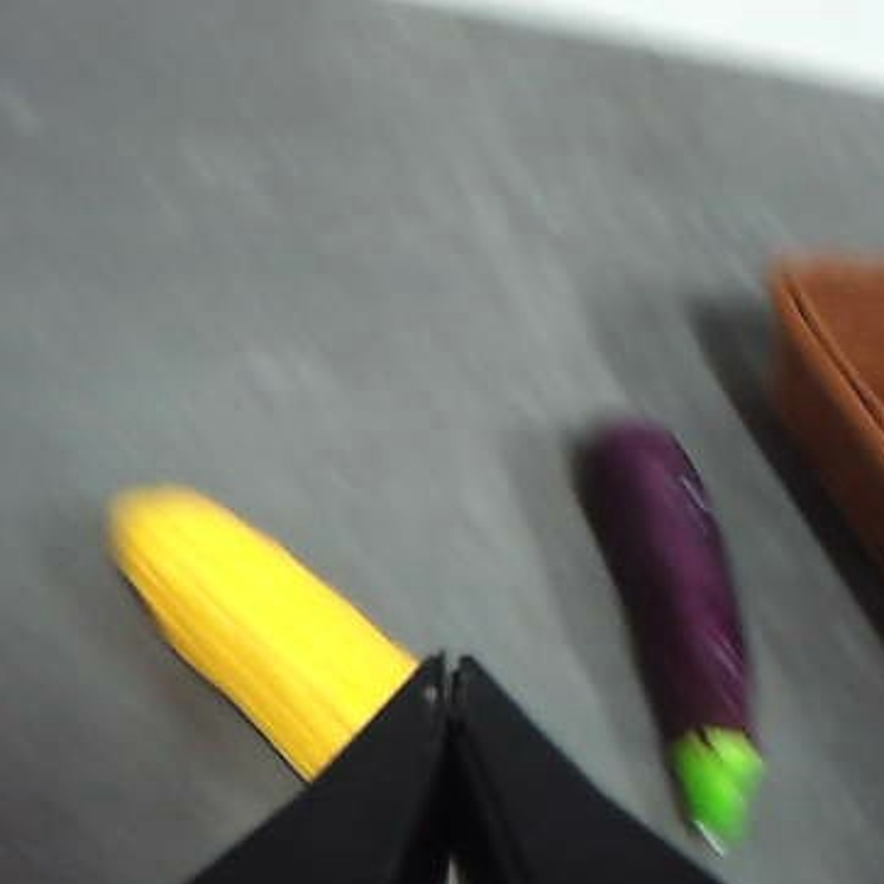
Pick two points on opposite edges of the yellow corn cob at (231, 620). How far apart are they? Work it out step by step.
True span ~ 4.3 cm
Opposite edges: (190, 666), (291, 556)
Span in pixels = sqrt((291 - 190)**2 + (666 - 556)**2) = 149 px
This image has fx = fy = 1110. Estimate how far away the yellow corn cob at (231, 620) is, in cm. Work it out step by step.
Distance = focal length * true span / span in pixels = 1110 * 4.3 / 149 = 32.0 cm
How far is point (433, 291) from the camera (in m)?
0.501
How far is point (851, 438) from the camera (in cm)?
46.9
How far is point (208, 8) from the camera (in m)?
0.594
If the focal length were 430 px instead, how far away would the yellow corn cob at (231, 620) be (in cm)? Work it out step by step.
Distance = focal length * true span / span in pixels = 430 * 4.3 / 149 = 12.4 cm
